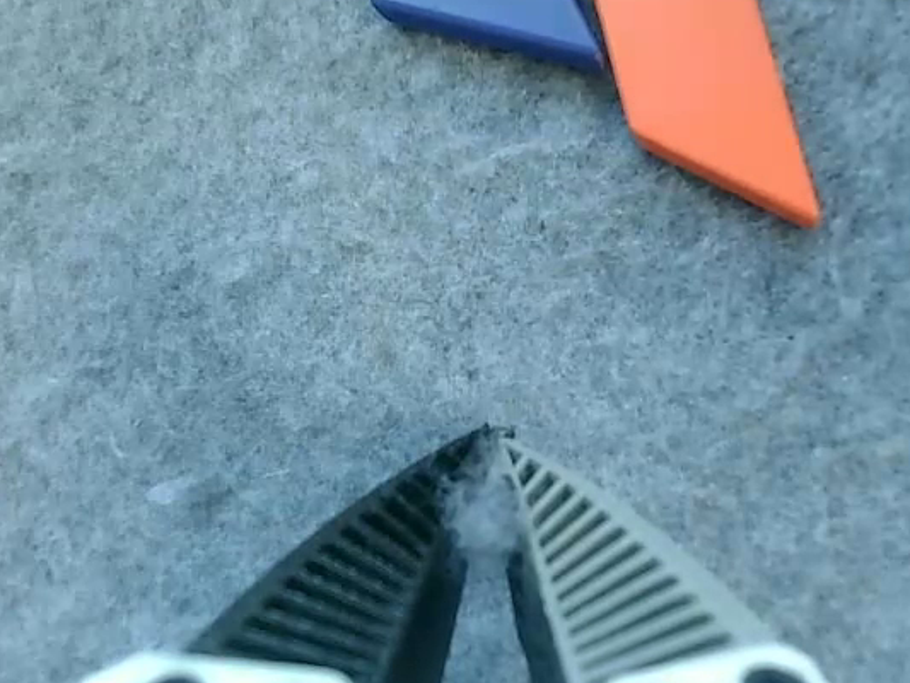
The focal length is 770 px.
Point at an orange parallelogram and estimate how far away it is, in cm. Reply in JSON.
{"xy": [687, 40], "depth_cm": 12.8}
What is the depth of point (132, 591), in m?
0.161
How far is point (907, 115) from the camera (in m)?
0.127
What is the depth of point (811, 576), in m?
0.125
